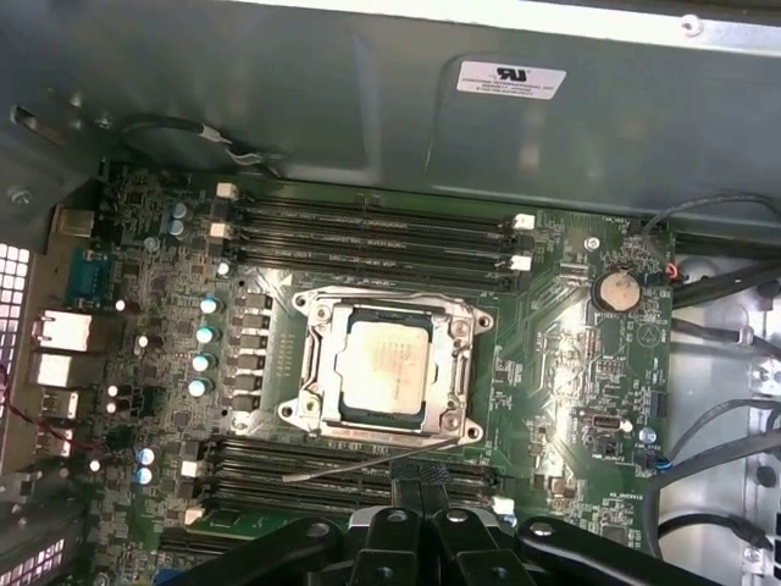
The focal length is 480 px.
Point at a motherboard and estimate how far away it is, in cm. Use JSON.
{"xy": [313, 329], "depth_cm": 24.6}
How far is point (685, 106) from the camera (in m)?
0.143
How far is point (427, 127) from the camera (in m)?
0.184
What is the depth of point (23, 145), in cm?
17.3
